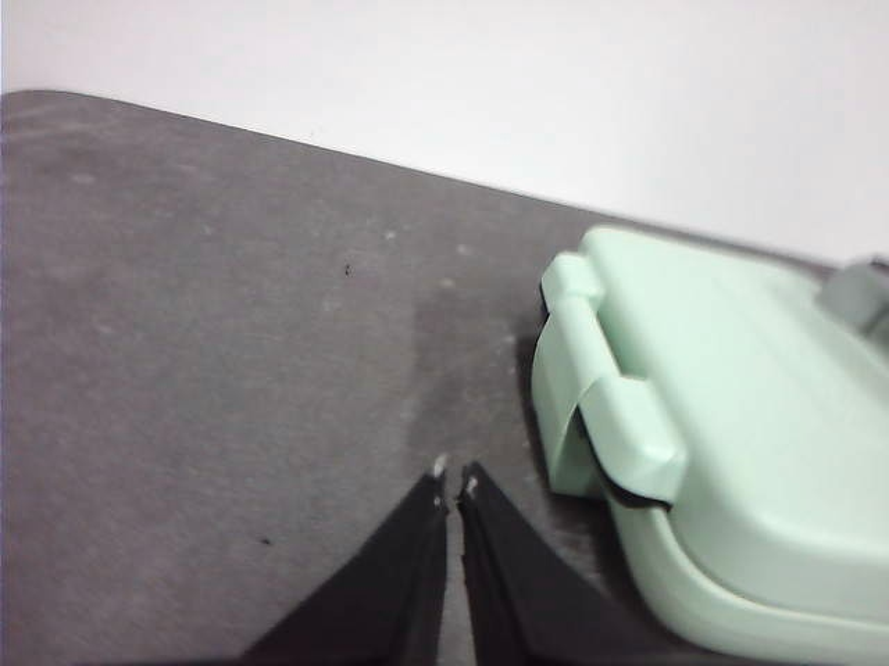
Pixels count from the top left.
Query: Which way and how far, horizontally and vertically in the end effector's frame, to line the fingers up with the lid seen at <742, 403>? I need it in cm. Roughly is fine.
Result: Right by 12 centimetres and down by 5 centimetres
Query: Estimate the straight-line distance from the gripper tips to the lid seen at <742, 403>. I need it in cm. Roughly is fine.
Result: Approximately 18 centimetres
